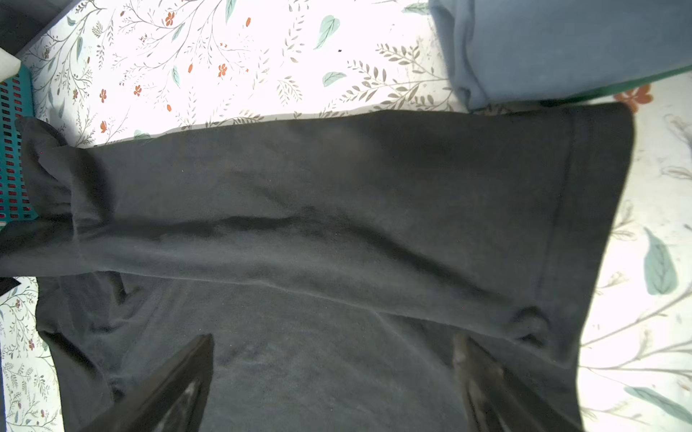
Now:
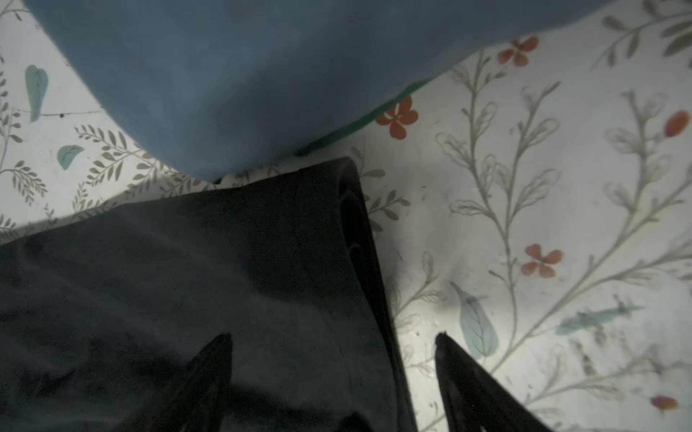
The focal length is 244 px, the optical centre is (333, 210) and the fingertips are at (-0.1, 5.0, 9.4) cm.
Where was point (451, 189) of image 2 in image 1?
[667, 157]
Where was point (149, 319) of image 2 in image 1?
[371, 196]
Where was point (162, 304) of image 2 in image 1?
[389, 186]
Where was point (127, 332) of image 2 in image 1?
[339, 205]
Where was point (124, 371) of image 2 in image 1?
[338, 228]
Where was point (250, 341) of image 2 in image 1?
[459, 228]
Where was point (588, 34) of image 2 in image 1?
out of view
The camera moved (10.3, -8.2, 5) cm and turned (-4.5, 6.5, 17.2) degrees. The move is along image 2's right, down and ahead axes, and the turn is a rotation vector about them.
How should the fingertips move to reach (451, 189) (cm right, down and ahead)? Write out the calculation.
Same point in image 1: (667, 157)
Lens distortion: small
Without the rotation = (667, 157) rotated by (4.5, -6.5, -17.2) degrees = (578, 61)
Parallax in y = 61 - 189 = -128 px
Pixels from centre = 61 - 210 = -149 px
Depth = (focal length * move down - pixels from centre * move ahead) / parallax = (244 * (-8.2) - (-149) * 5) / (-128) = (-2000.8 - (-745)) / (-128) = -1255.8 / (-128) = 9.8 cm
Right of the camera = (x - centre x) * depth / focal length = (451 - 333) * 9.8 / 244 = 4.7 cm
Down from the camera = (y - centre y) * depth / focal length = (189 - 210) * 9.8 / 244 = -0.8 cm
From the fingertips = (right, down, depth) - fingertips = (4.7, -0.8, 9.8) - (-0.1, 5.0, 9.4) = (4.8, -5.8, 0.4) cm
Between the fingers? no
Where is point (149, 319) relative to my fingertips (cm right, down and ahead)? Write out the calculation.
Same point in image 1: (371, 196)
Lens distortion: small
Without the rotation = (371, 196) rotated by (4.5, -6.5, -17.2) degrees = (335, 171)
Parallax in x = 335 - 149 = 186 px
Pixels from centre = 335 - 333 = 2 px
Depth = (focal length * move right - pixels from centre * move ahead) / parallax = (244 * 10.3 - 2 * 5) / 186 = (2513.2 - 10) / 186 = 2503.2 / 186 = 13.5 cm
Right of the camera ≈ -10.3 cm
Down from the camera ≈ 5.6 cm
From the fingertips = (right, down, depth) - fingertips = (-10.3, 5.6, 13.5) - (-0.1, 5.0, 9.4) = (-10.2, 0.6, 4.1) cm
Between the fingers? no
